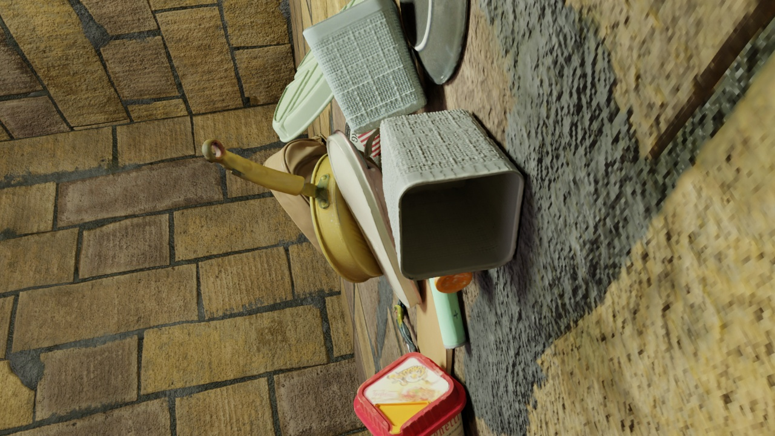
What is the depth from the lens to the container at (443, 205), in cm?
44.2
